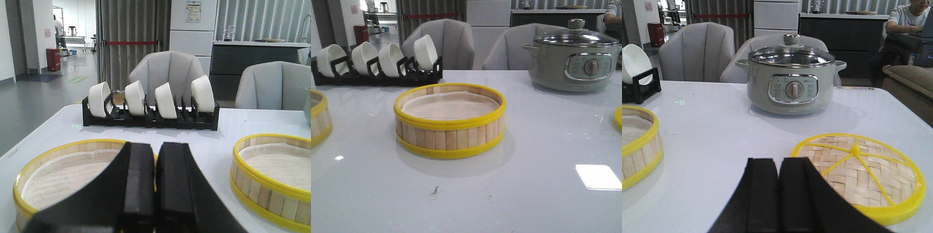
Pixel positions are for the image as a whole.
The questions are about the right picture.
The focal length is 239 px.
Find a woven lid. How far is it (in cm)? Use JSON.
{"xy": [864, 172], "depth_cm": 36.9}
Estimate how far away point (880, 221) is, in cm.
31.5
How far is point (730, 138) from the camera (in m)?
0.52
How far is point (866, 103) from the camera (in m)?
0.74
